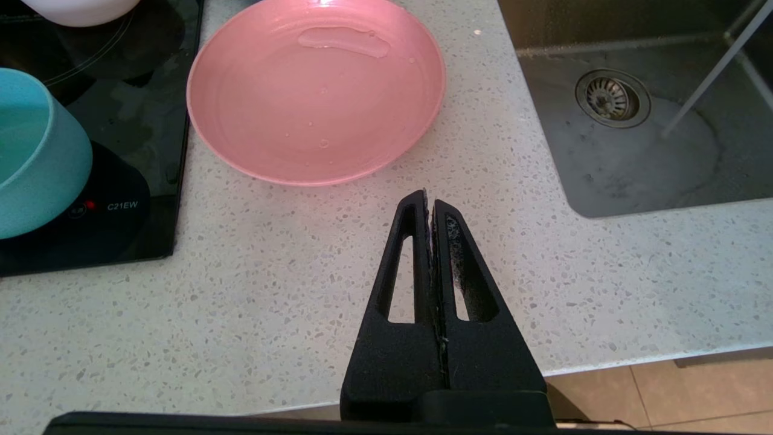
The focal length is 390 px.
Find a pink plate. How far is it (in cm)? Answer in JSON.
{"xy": [317, 77], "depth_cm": 35.2}
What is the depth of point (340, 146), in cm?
31.5
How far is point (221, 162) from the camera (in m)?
0.309
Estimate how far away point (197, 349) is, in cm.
24.9
